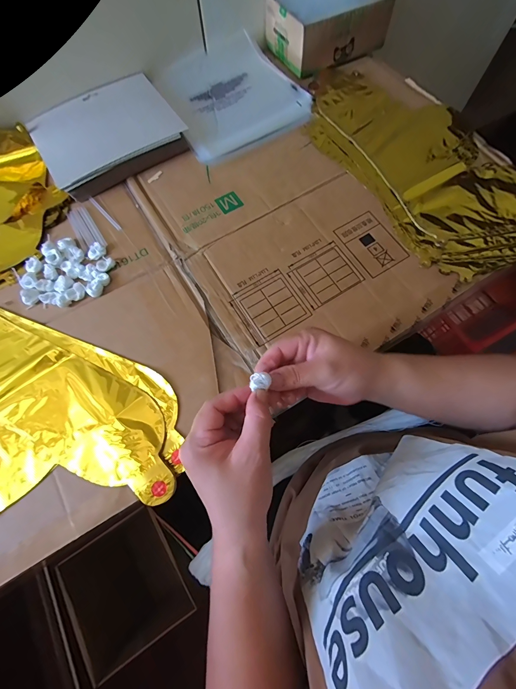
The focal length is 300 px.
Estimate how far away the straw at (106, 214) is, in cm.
44.7
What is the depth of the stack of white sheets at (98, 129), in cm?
47.2
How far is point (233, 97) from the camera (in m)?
0.501
